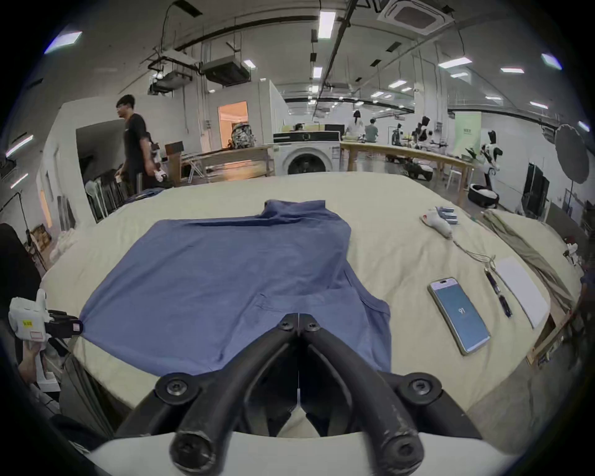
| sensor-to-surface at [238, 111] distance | 201.0 inches. |
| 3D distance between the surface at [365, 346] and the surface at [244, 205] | 23.5 inches. |
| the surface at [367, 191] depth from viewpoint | 28.4 inches. |
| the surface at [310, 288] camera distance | 11.4 inches. |
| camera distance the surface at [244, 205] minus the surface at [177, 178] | -135.4 inches. |
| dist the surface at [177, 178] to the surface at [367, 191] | 206.2 inches. |
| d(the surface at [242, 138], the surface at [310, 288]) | 69.0 inches. |
